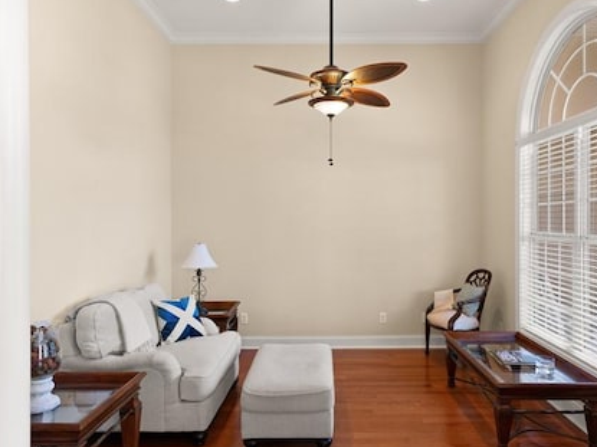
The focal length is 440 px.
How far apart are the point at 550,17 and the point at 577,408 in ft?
10.1

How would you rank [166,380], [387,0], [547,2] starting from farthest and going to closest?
[387,0], [547,2], [166,380]

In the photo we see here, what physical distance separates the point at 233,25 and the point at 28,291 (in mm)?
4134

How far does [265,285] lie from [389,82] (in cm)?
275

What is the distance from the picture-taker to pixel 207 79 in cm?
519

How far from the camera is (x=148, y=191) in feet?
15.0

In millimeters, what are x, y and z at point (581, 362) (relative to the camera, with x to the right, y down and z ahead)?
(2048, 1008, 2986)

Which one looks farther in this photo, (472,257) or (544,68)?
(472,257)

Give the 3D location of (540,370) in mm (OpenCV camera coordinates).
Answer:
(1667, 1012, 2870)

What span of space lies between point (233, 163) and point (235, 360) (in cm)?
236

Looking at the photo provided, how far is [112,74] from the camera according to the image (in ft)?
12.5

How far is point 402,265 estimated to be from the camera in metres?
5.03

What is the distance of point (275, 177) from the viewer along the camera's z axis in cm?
513

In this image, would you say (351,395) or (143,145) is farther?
(143,145)

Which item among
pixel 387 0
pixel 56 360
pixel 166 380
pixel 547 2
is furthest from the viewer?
pixel 387 0

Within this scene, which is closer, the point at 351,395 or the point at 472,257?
the point at 351,395

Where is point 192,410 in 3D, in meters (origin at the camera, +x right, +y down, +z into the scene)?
(-0.68, 1.22, 2.87)

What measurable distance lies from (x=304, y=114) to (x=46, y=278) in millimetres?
3230

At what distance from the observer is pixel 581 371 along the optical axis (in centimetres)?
275

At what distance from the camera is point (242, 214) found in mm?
5161

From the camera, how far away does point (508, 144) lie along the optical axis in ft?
14.1

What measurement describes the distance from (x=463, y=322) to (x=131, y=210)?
11.0 ft

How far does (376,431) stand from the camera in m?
2.97
